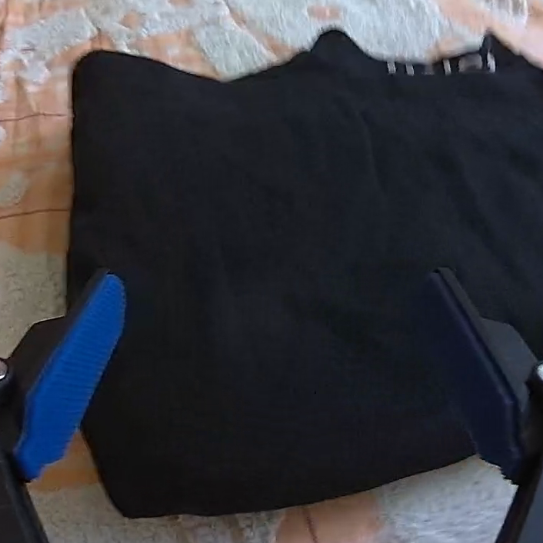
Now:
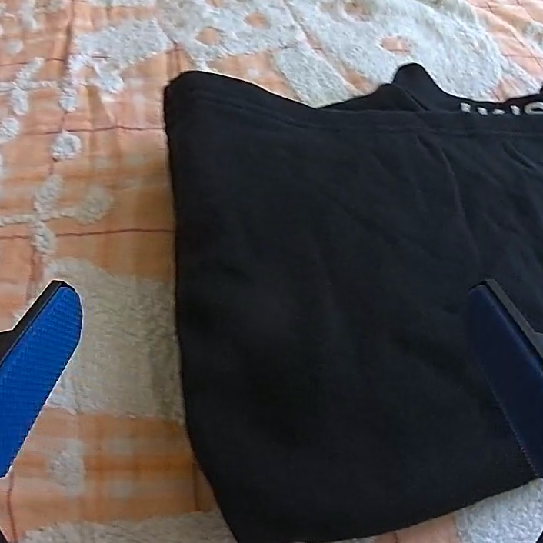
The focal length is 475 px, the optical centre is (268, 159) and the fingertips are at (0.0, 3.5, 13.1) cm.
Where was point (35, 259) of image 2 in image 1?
out of view
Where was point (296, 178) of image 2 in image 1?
[191, 149]
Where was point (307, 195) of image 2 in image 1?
[202, 164]
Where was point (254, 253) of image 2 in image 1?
[151, 224]
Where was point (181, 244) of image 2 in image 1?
[76, 219]
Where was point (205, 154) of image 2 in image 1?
[105, 130]
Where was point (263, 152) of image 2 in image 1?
[159, 125]
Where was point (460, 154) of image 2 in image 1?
[379, 115]
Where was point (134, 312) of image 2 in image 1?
[45, 288]
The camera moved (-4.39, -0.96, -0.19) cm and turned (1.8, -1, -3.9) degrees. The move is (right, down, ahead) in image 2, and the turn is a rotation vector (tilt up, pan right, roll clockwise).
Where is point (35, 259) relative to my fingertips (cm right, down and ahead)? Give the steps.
Match in image 1: out of view, so can't triangulate
Estimated depth ≈ 20.8 cm
Right of the camera ≈ -11.4 cm
Down from the camera ≈ 4.9 cm
Offset = (right, down, depth) − fingertips = (-11.4, 4.9, 20.8) − (0.0, 3.5, 13.1) = (-11.4, 1.4, 7.7) cm
Would closing now pinch that exact spot? no
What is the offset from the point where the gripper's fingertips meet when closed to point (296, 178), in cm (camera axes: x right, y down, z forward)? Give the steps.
Match in image 1: (191, 149)
Lens distortion: small
With the camera's turn undone = (191, 149) rotated by (-1.8, 1, 3.9) degrees = (200, 159)
Disparity in x = 200 − 296 = -96 px
Pixels from centre = 200 − 268 = -68 px
Depth = (focal length × move right − pixels from centre × move ahead) / disparity = (475 × (-4.39) − (-68) × (-0.19)) / (-96) = (-2085.25 − 12.92) / (-96) = -2098.17 / (-96) = 21.9 cm
Right of the camera = (x − centre x) × depth / focal length = (296 − 268) × 21.9 / 475 = 1.3 cm
Down from the camera = (y − centre y) × depth / focal length = (178 − 159) × 21.9 / 475 = 0.9 cm
Offset = (right, down, depth) − fingertips = (1.3, 0.9, 21.9) − (0.0, 3.5, 13.1) = (1.3, -2.6, 8.8) cm
Would closing now pinch that exact spot? no
